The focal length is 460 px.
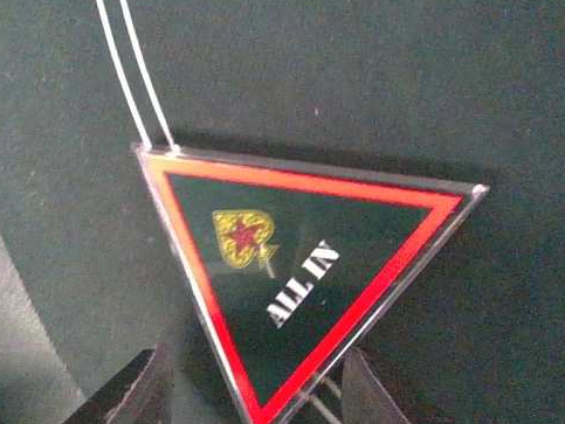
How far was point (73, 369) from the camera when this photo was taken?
4.21 inches

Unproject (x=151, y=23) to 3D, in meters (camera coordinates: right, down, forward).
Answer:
(-0.029, -0.042, 0.099)

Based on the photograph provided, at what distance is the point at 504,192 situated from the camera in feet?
0.305

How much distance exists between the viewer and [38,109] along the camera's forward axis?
10.4 cm

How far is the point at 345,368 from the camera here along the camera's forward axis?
9.2cm

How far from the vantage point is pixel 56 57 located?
10.2cm

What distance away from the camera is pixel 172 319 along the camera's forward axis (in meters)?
0.103

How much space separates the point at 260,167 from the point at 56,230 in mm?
52

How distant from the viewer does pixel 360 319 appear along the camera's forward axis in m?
0.093

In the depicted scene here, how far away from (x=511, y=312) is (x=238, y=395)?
0.193ft

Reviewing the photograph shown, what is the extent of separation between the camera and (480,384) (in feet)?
0.314

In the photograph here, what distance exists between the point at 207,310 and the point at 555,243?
0.231 ft

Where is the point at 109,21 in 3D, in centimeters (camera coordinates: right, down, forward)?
(-3.9, -4.3, 10.0)

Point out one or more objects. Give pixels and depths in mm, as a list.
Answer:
- black mat (401, 71): 94 mm
- red triangle marker (308, 270): 94 mm

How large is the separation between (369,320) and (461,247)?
2.4 cm
